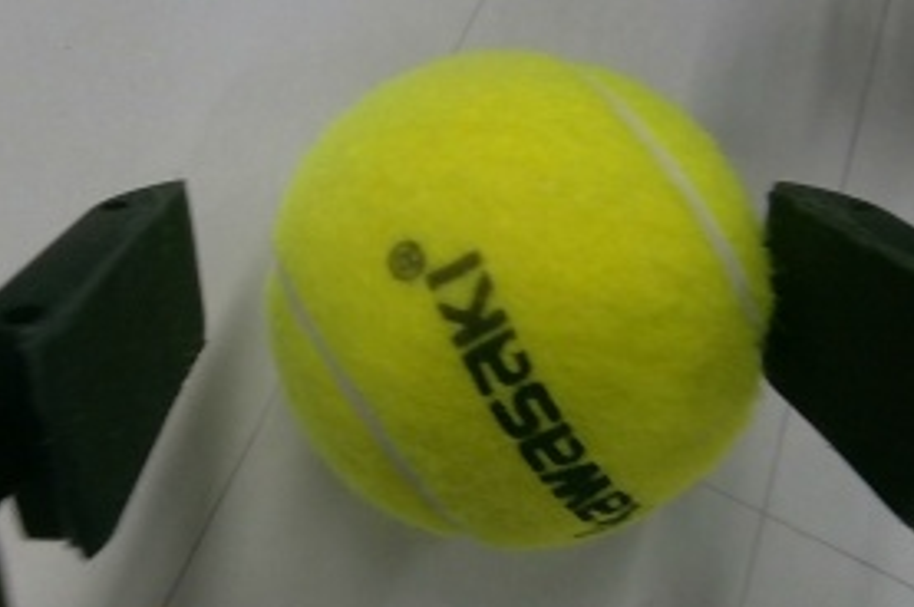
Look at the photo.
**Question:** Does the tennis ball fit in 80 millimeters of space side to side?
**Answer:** Yes.

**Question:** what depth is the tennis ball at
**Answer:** 80 millimeters.

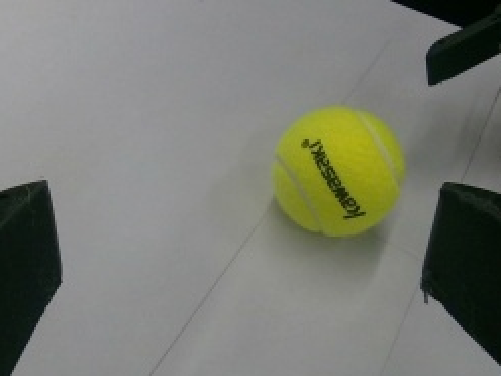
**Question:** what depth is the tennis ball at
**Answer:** 201 millimeters.

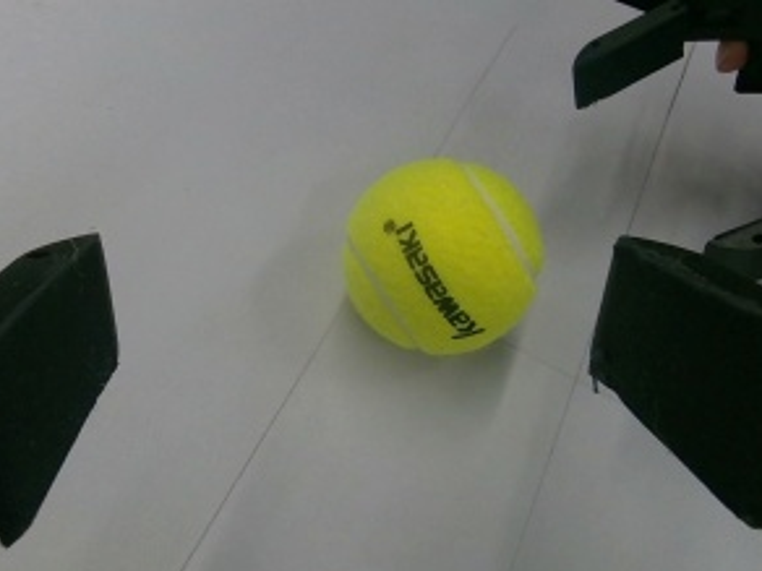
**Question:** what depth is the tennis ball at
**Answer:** 166 millimeters.

